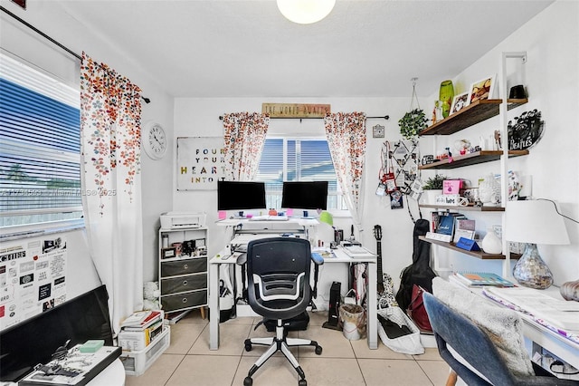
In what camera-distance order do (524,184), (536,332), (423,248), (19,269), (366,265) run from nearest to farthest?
1. (536,332)
2. (19,269)
3. (524,184)
4. (366,265)
5. (423,248)

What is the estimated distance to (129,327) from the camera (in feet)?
6.20

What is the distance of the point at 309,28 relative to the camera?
1763mm

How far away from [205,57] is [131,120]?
84cm

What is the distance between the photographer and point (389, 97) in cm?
299

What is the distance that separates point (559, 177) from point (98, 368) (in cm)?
286

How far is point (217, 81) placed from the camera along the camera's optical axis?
2.58m

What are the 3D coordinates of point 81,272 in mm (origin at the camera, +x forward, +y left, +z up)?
(1728, 1449, -552)

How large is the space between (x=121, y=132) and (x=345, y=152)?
7.26ft

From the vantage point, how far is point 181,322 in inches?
103

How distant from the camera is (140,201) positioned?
2.19 metres

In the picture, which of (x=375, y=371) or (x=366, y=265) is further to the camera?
(x=366, y=265)

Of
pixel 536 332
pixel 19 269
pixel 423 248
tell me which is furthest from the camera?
pixel 423 248

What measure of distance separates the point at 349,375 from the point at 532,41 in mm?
2660

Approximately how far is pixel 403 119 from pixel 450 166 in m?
0.77

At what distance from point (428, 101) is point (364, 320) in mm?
2561

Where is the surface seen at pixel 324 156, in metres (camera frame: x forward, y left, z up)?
(3.07, -0.43, 0.45)

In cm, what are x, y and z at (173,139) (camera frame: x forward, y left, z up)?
(302, 142, 66)

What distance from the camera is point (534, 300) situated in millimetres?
1246

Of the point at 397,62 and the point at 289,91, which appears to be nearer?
the point at 397,62

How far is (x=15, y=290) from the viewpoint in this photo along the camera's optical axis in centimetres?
132

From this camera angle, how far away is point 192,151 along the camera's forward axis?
3.01 m
